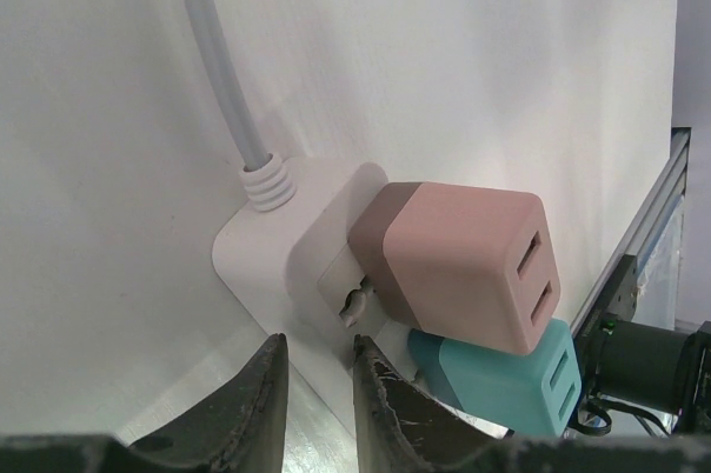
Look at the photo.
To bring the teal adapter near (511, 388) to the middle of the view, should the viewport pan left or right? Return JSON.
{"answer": "right"}
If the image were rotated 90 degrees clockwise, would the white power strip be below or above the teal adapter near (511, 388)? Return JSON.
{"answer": "above"}
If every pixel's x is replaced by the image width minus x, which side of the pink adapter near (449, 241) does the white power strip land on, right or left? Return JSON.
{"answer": "right"}
